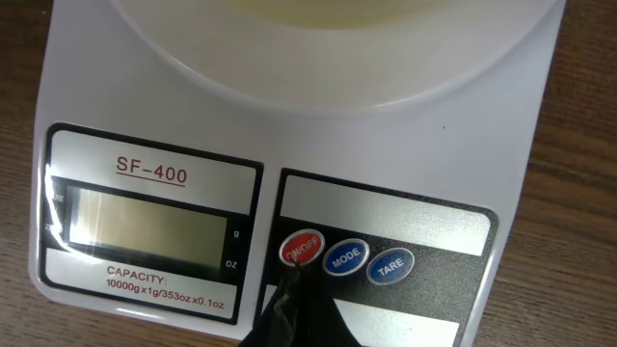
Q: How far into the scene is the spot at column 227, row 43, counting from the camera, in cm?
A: About 8.1 centimetres
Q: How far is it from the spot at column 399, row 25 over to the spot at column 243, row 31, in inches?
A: About 1.6 inches
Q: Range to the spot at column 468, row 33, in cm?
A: About 7.9 centimetres
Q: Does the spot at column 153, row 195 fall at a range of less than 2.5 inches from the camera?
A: No
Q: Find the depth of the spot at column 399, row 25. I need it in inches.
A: About 3.1 inches
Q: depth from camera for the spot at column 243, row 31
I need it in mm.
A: About 80 millimetres
